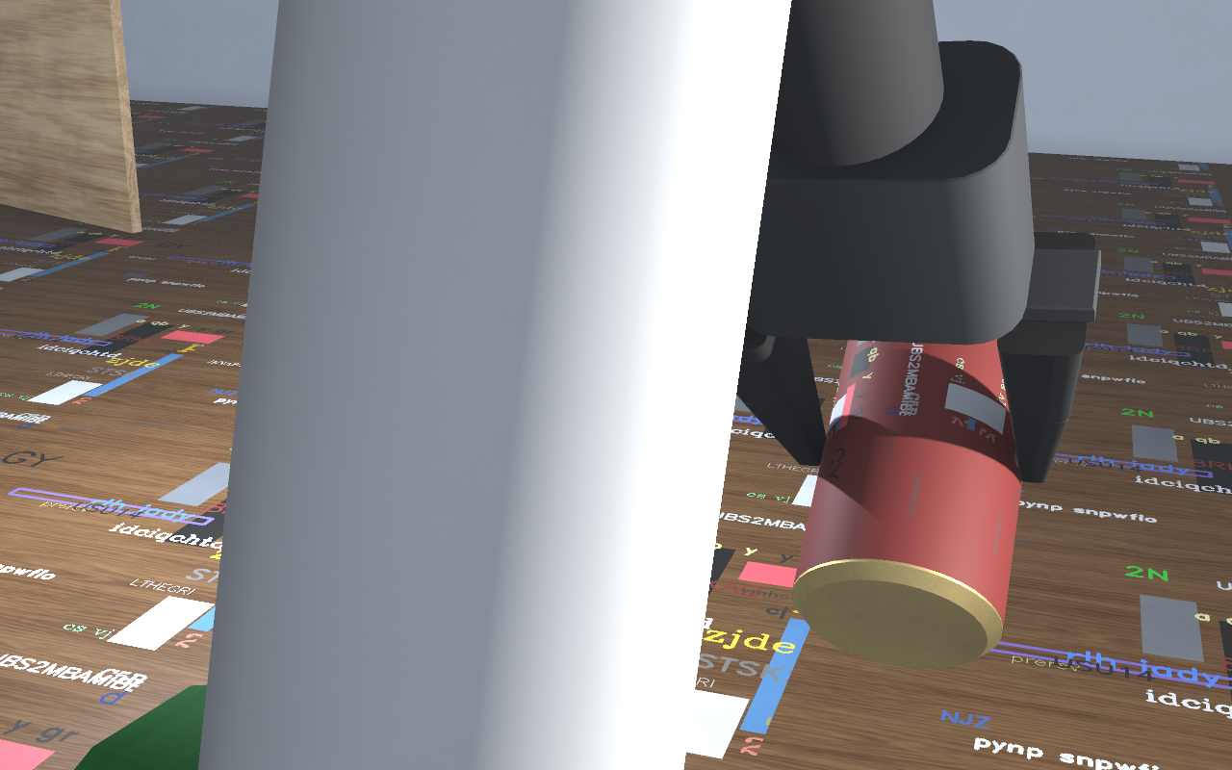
Length of the straight line joining the can at column 912, row 507 and the spot at pixel column 867, row 709? Roughly is fine.
approximately 314 millimeters

quick q: the can at column 912, row 507 under 200 millimeters from the cam? Return a boolean.
false

Judging from the image, how far is the spot at pixel column 400, row 286 from the spot at pixel column 524, row 195? Roughly is fine.
approximately 21 millimeters

Depth estimate for the spot at pixel column 524, row 195, please. Roughly is fine.
approximately 189 millimeters

